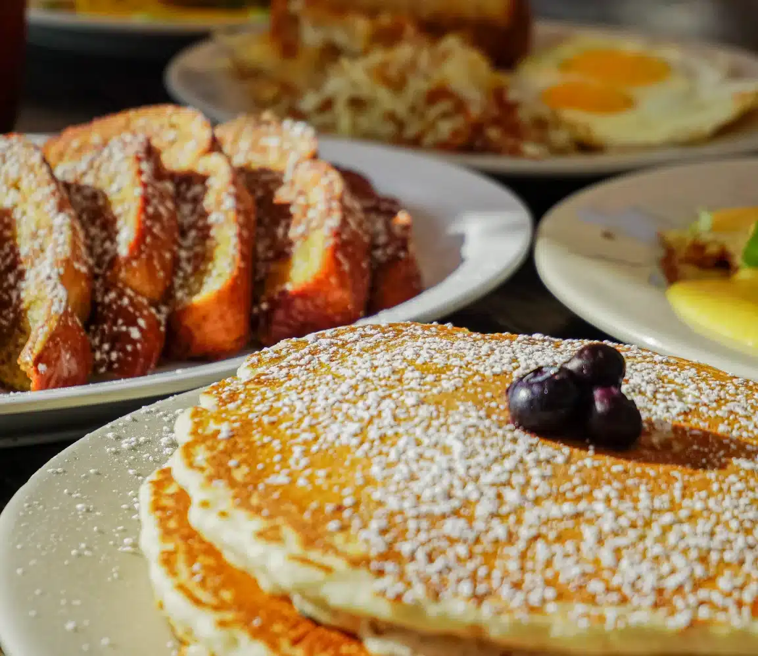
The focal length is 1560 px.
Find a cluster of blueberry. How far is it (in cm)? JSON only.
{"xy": [578, 399], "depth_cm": 33.5}
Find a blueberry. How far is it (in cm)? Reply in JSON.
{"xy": [545, 401], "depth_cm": 33.3}
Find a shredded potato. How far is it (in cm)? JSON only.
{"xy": [400, 95], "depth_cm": 63.4}
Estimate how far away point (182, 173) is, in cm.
47.6
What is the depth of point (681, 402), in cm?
35.0
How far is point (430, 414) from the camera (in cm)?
34.0
